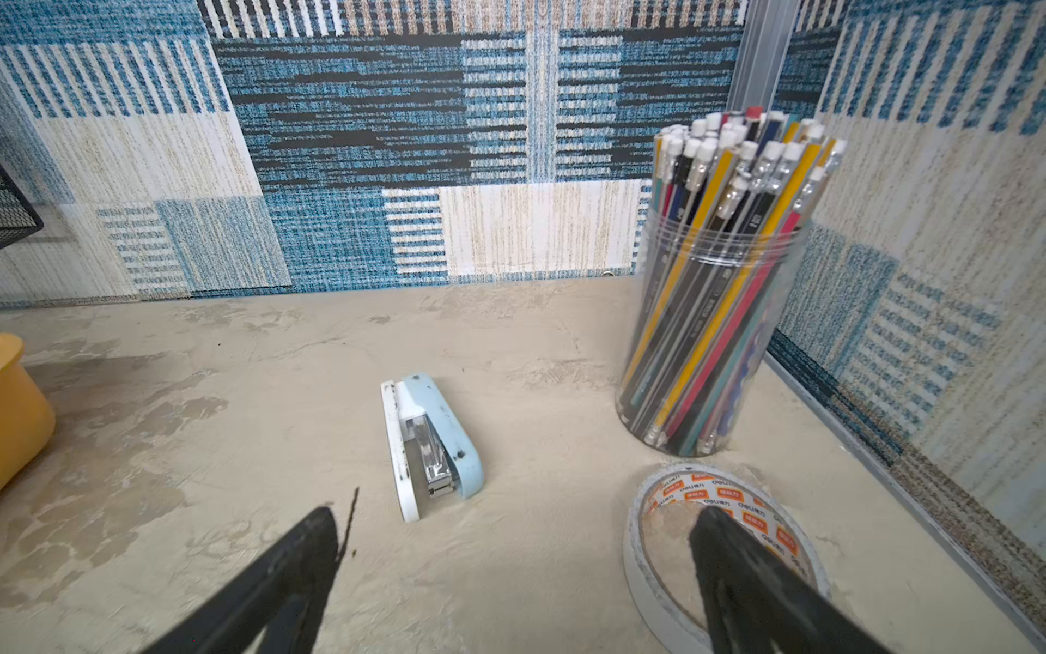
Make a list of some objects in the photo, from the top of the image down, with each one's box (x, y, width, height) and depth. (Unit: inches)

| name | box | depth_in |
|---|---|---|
| pencil | [757, 111, 31, 43] | 6.6 |
| pencil | [799, 122, 26, 22] | 6.5 |
| clear plastic jar | [616, 214, 191, 243] | 7.9 |
| light blue stapler | [381, 373, 103, 149] | 10.3 |
| white tape roll | [623, 464, 206, 190] | 8.2 |

